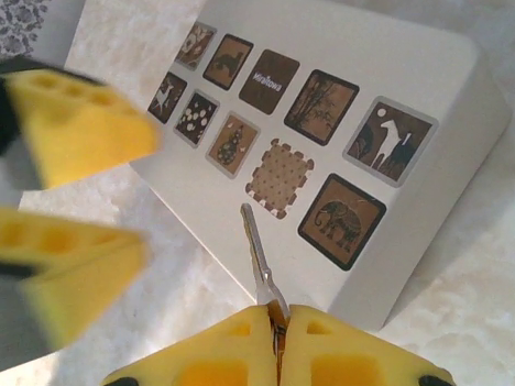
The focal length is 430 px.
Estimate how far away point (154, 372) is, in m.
0.065
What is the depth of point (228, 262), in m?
0.266
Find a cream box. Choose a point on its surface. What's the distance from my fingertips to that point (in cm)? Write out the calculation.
Where the fingertips would meet: pixel (273, 330), depth ≈ 9.3 cm
Cream box: pixel (436, 75), depth ≈ 21.5 cm
Forward = object depth - fingertip depth = 21.5 - 9.3 = 12.2 cm
Right of the fingertips ≈ 8.2 cm
Down from the fingertips ≈ -8.1 cm
Distance = √(forward² + right² + down²) = √(12.2² + 8.2² + (-8.1)²) = 16.8 cm
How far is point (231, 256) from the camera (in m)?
0.265
